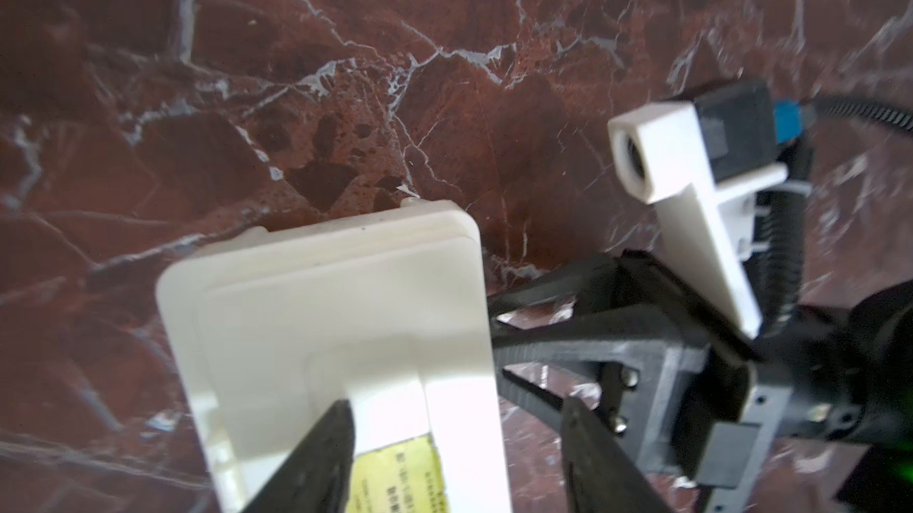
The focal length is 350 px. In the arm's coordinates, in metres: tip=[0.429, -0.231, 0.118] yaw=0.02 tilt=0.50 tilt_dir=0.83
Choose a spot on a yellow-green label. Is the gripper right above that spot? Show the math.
Yellow-green label: pixel (397, 478)
Spot straight below the gripper: (442, 391)
Gap right in the image ≈ -0.014 m
Gap up in the image ≈ -0.024 m
Image right, in the arm's axes = (cos(yaw), sin(yaw)) = (cos(0.02), sin(0.02)) = (1.000, 0.020)
Image up, in the arm's axes = (-sin(yaw), cos(yaw)) = (-0.020, 1.000)
Move = gap right × image right + gap up × image up = -0.014 × (1.000, 0.020) + (-0.024) × (-0.020, 1.000) = (-0.014, -0.024) m
Goal = tip + move = (0.429, -0.231) + (-0.014, -0.024) = (0.415, -0.255) m
Distance to move = √((-0.014)² + (-0.024)²) = 0.028 m
Lined up (within 0.02 m)? 0.028 ≥ 0.02, so no
